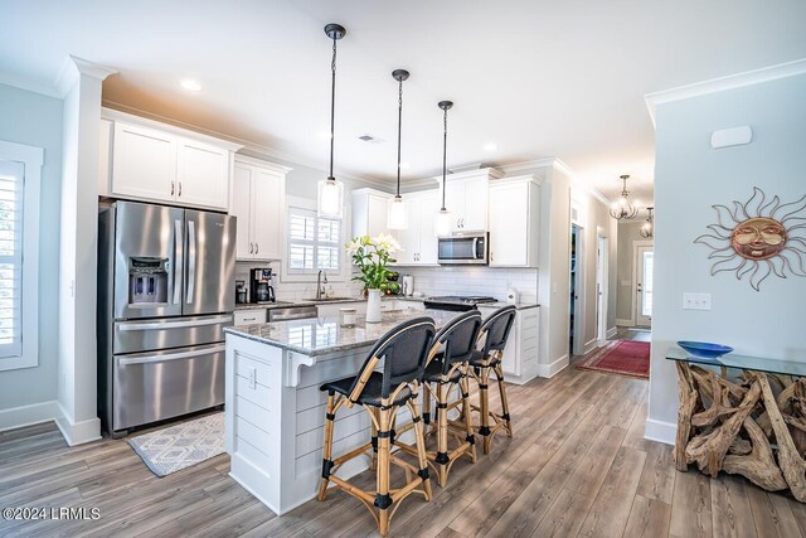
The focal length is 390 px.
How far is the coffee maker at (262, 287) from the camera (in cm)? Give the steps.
Edge pixels: (262, 267), (262, 302)
Actual size ≈ 40.1 cm
Size in pixels = 302 − 267 = 35 px
Depth = focal length × actual size ÷ size in pixels = 390 × 40.1 ÷ 35 = 446.8 cm
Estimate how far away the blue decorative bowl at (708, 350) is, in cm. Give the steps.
Edge pixels: (677, 344), (733, 350)
Actual size ≈ 40.2 cm
Size in pixels = √((733 − 677)² + (350 − 344)²) = 56 px
Depth = focal length × actual size ÷ size in pixels = 390 × 40.2 ÷ 56 = 280.0 cm
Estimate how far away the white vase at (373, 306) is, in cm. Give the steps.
Edge pixels: (375, 288), (373, 323)
Actual size ≈ 25.1 cm
Size in pixels = √((375 − 373)² + (323 − 288)²) = 35 px
Depth = focal length × actual size ÷ size in pixels = 390 × 25.1 ÷ 35 = 279.7 cm
